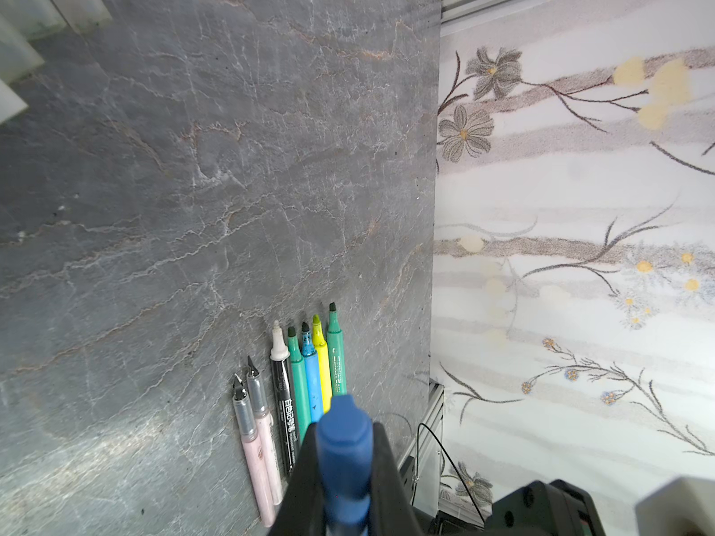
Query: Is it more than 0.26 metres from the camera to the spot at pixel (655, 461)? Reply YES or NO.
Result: YES
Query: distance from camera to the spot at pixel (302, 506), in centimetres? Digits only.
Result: 6.2
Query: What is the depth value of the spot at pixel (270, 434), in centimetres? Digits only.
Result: 21.8
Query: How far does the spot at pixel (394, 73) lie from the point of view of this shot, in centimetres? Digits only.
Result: 37.2
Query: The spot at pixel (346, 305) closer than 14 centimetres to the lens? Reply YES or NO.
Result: NO
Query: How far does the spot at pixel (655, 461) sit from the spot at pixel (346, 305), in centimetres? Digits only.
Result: 63.4
